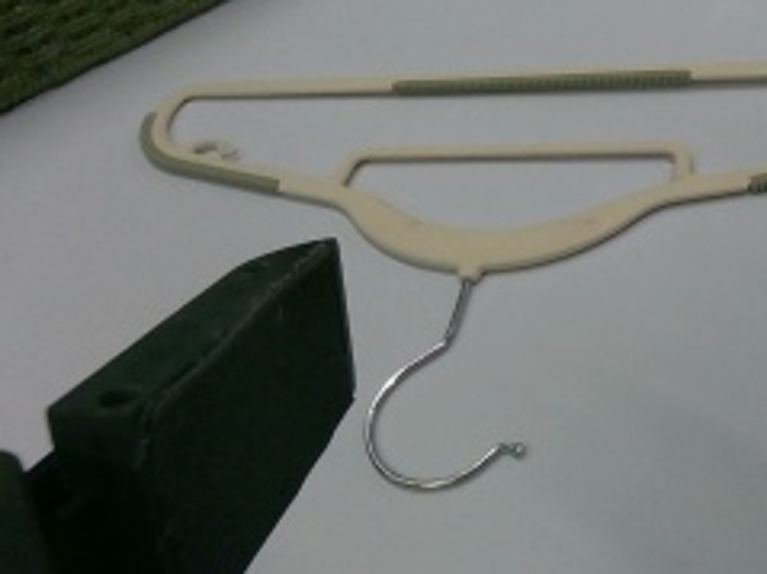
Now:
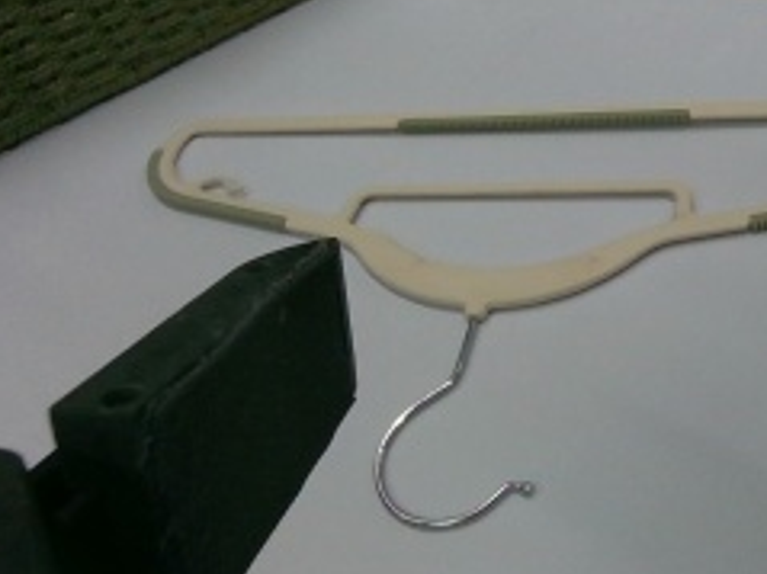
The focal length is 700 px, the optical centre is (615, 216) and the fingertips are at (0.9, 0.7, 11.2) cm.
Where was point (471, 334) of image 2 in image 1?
[465, 296]
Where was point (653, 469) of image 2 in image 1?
[645, 434]
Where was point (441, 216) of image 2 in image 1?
[435, 178]
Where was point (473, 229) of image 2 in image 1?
[468, 191]
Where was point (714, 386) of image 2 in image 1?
[709, 350]
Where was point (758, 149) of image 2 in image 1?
[760, 110]
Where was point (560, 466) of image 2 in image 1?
[550, 432]
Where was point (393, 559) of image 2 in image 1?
[384, 524]
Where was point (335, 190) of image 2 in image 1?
[328, 153]
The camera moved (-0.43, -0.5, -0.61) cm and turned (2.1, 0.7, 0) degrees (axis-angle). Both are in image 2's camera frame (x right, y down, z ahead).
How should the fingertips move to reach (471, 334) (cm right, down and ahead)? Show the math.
Same point in image 1: (465, 296)
Lens distortion: small
Corrected for the turn = (465, 296) rotated by (-2.1, -0.7, 0) degrees = (455, 322)
Parallax in x = 455 - 471 = -16 px
Pixels from centre = 455 - 615 = -160 px
Depth = (focal length * move right - pixels from centre * move ahead) / parallax = (700 * (-0.43) - (-160) * (-0.61)) / (-16) = (-301 - 97.6) / (-16) = -398.6 / (-16) = 24.9 cm
Right of the camera = (x - centre x) * depth / focal length = (471 - 615) * 24.9 / 700 = -5.1 cm
Down from the camera = (y - centre y) * depth / focal length = (334 - 216) * 24.9 / 700 = 4.2 cm
From the fingertips = (right, down, depth) - fingertips = (-5.1, 4.2, 24.9) - (0.9, 0.7, 11.2) = (-6.0, 3.5, 13.7) cm
Between the fingers? no
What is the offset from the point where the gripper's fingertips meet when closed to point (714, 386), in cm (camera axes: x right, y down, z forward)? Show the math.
Same point in image 1: (709, 350)
Lens distortion: small, but there's too little parallax to triangulate reliably
Depth ≈ 22.6 cm
Right of the camera = (x - centre x) * depth / focal length = (714 - 615) * 22.6 / 700 = 3.2 cm
Down from the camera = (y - centre y) * depth / focal length = (386 - 216) * 22.6 / 700 = 5.5 cm
From the fingertips = (right, down, depth) - fingertips = (3.2, 5.5, 22.6) - (0.9, 0.7, 11.2) = (2.3, 4.8, 11.4) cm
Between the fingers? no
